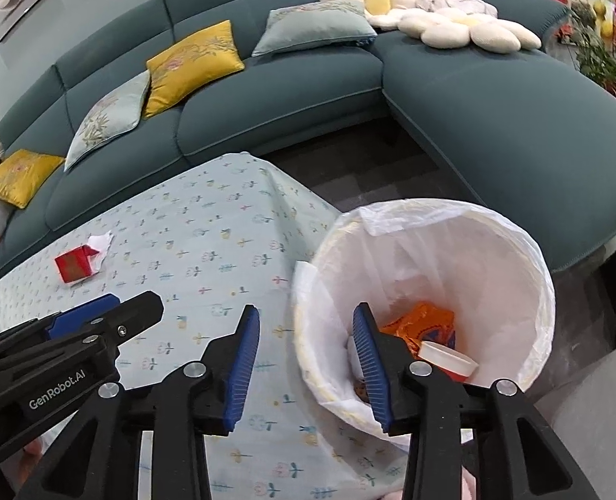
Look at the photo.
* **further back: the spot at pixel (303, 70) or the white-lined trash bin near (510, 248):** The spot at pixel (303, 70)
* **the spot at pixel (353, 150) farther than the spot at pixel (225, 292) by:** 80.2 cm
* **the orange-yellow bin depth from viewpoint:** No orange-yellow bin visible
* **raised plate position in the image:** Not visible
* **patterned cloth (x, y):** (209, 244)
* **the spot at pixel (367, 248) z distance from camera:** 33.7 cm
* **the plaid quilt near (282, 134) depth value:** Not found
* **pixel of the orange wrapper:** (423, 321)
